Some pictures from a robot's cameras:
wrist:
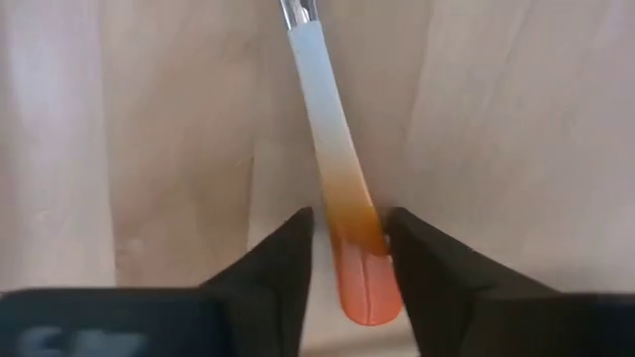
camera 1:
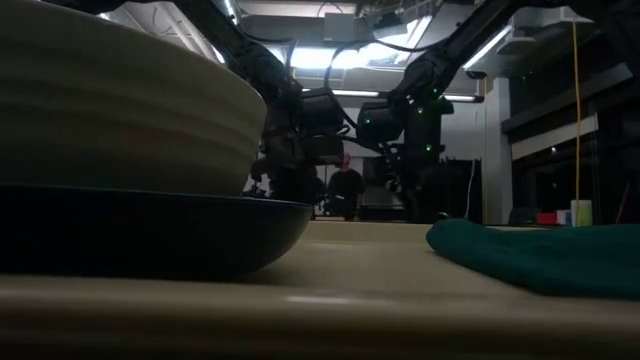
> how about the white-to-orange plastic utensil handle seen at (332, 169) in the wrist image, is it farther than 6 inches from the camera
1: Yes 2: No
2
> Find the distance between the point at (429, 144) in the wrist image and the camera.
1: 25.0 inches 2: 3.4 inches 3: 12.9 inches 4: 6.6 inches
2
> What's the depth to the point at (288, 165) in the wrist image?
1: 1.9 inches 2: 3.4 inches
2
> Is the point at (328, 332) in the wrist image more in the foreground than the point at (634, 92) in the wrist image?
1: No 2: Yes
1
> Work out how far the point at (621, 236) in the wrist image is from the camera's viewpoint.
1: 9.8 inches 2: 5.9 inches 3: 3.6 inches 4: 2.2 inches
3
